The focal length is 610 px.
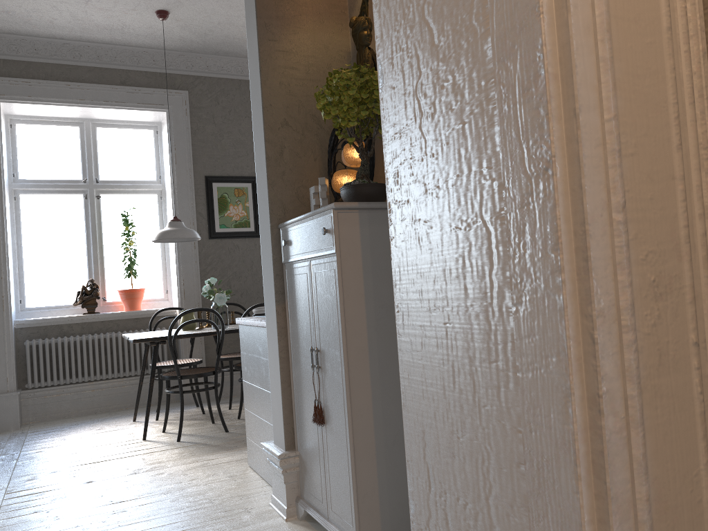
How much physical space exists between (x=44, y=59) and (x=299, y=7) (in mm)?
3654

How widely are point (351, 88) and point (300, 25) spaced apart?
2.62 ft

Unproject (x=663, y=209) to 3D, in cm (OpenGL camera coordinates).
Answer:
(30, 6, -65)

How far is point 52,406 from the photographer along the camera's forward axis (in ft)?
17.8

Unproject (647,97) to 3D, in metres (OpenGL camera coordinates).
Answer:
(0.28, 0.18, -0.65)

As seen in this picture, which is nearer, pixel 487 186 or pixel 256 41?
pixel 487 186

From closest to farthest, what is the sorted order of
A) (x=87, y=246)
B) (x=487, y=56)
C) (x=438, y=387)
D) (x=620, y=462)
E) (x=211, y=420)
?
(x=620, y=462), (x=487, y=56), (x=438, y=387), (x=211, y=420), (x=87, y=246)

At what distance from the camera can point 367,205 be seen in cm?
220

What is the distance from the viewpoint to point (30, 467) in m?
3.86

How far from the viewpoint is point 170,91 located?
5.81m

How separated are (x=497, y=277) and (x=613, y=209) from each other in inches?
6.1

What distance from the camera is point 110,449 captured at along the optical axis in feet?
13.7

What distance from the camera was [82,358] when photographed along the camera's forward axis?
5.57m

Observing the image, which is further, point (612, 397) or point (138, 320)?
point (138, 320)

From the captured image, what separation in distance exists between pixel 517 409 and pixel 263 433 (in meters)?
2.71

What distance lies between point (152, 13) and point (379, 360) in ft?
13.3

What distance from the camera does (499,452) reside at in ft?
2.38

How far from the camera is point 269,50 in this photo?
277 cm

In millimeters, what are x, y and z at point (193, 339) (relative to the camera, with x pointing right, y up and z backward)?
(-1690, -671, -5529)

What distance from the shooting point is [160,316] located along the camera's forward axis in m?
5.89

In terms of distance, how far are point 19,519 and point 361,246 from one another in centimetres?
221

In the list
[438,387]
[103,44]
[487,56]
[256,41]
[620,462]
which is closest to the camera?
[620,462]

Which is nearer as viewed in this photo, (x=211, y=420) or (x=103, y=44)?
(x=211, y=420)
